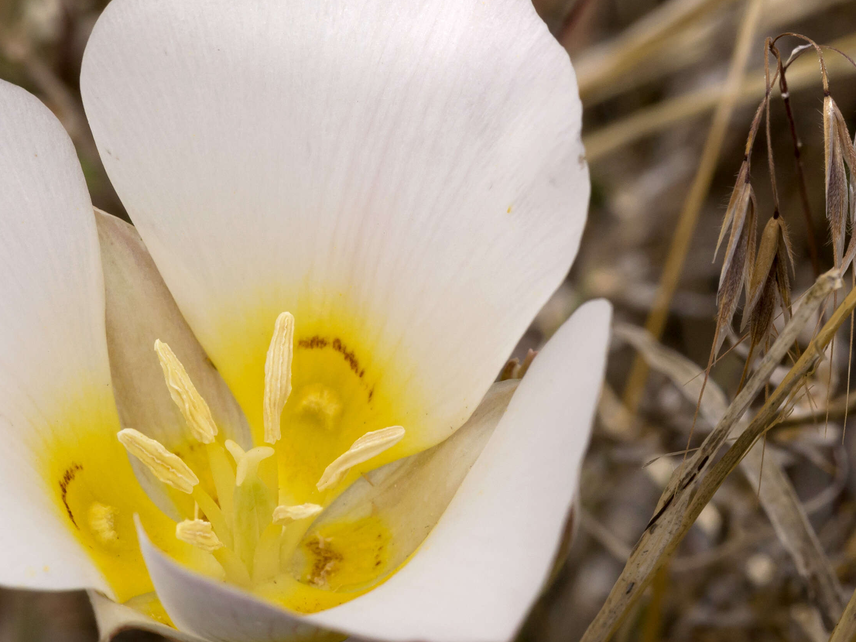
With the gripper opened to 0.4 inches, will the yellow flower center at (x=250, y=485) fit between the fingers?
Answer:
no
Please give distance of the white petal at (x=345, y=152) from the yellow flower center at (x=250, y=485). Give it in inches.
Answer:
0.9 inches
